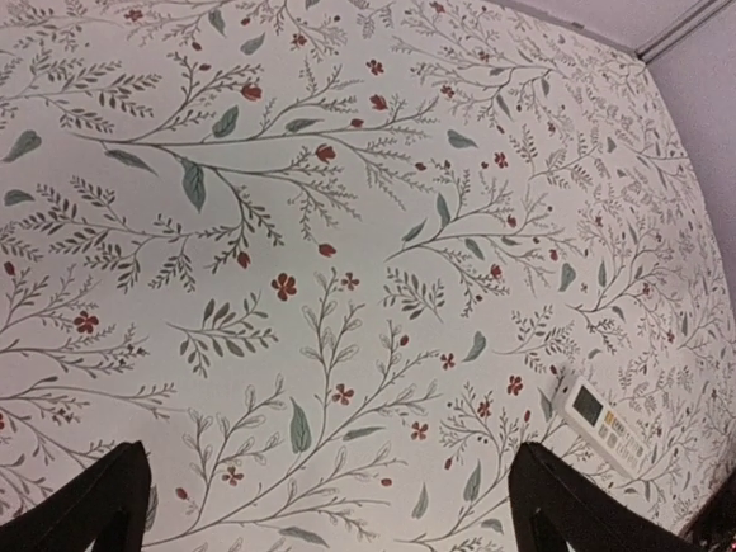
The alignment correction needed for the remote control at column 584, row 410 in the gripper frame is 8 inches right and 6 inches down.
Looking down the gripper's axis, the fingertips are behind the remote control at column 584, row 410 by 6 inches.
